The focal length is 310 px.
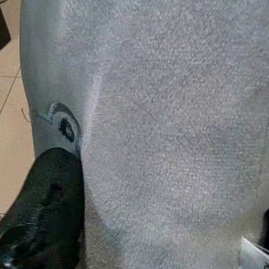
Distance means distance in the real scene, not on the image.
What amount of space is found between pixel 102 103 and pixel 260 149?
0.04 meters

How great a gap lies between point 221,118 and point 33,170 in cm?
4.8

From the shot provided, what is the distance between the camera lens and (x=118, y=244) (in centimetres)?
7.3

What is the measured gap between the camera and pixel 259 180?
66 millimetres

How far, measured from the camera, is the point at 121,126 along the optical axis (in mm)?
69

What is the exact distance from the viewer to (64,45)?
77 mm

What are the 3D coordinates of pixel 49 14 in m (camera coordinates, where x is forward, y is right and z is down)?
(0.080, -0.021, -0.030)

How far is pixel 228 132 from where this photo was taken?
0.204ft

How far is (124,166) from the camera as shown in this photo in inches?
2.78

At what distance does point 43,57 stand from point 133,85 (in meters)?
0.04

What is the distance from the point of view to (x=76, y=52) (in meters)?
0.07

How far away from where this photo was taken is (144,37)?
0.06 m

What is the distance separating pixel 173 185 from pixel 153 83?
2.2 centimetres

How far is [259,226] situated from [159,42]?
50 mm

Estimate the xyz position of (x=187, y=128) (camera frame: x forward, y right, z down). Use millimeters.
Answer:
(64, 11, -1)

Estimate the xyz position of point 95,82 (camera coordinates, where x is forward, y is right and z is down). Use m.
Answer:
(0.071, -0.009, -0.012)

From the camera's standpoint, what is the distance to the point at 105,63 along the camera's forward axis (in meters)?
0.07

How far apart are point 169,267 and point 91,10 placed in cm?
6.0
